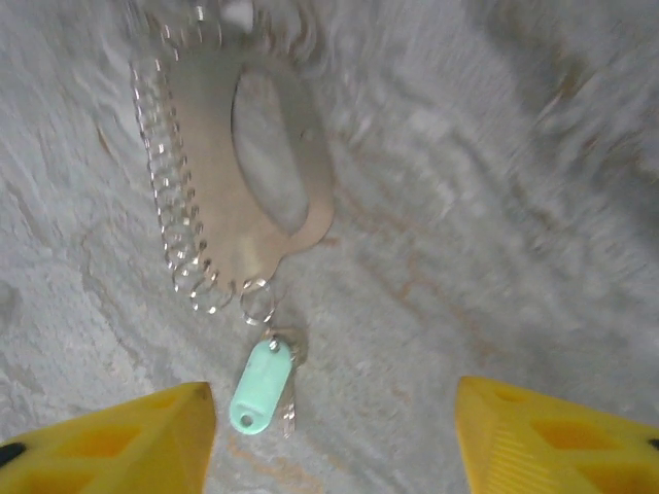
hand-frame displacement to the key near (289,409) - 22 mm to the left, 91 mm down, 81 mm forward
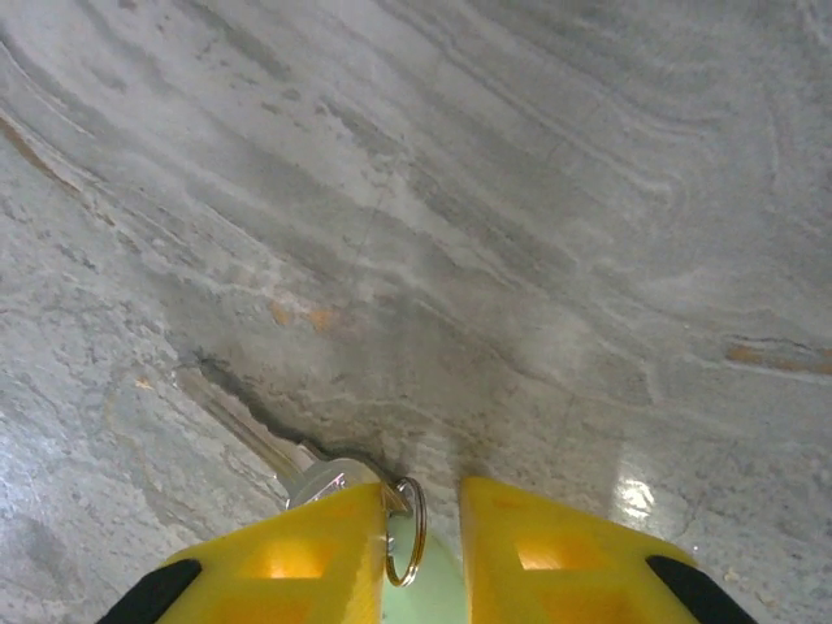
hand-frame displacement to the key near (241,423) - 36 mm to the left, 9 mm up, 13 mm forward
